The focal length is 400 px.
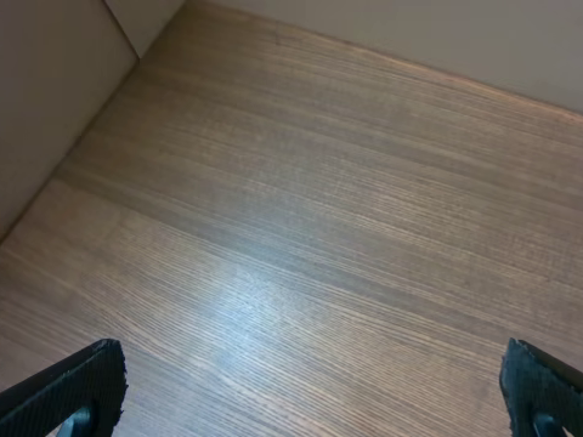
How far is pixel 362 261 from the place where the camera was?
35.5 cm

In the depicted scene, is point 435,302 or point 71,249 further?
point 71,249

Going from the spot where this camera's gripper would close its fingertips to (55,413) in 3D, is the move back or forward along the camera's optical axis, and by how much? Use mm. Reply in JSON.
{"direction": "back", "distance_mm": 22}

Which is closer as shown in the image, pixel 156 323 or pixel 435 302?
pixel 435 302

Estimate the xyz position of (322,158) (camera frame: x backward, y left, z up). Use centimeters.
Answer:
(-40.1, -3.2, 6.1)

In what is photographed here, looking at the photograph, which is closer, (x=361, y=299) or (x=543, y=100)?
(x=361, y=299)

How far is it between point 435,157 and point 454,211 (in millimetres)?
60

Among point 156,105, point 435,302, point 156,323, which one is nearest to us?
point 435,302

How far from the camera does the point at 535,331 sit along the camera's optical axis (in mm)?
311

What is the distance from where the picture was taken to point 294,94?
43.6 centimetres

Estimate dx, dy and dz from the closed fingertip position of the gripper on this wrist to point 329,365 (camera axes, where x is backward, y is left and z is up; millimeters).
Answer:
(-231, -27, -89)

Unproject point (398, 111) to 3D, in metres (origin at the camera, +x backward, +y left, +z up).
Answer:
(-0.409, -0.114, 0.113)

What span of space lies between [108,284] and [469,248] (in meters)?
0.34

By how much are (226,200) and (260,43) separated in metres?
0.21

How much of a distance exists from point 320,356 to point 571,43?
345 mm

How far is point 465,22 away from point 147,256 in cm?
37.5

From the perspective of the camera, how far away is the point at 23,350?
0.37m

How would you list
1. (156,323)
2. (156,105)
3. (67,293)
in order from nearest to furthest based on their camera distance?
(156,323), (67,293), (156,105)

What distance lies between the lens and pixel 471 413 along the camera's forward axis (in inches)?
11.70

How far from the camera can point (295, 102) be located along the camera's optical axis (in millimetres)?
432

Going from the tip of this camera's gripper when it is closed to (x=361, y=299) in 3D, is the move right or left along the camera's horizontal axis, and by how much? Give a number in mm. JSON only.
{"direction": "right", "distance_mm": 57}

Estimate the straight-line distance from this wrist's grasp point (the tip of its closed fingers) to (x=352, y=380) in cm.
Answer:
24.9

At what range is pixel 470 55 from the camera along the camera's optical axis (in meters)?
0.39

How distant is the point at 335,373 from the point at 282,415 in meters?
0.05

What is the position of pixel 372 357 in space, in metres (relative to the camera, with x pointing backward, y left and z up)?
(-0.323, -0.068, -0.116)

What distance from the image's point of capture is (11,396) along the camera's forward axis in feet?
0.22

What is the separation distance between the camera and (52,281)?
39.3 cm
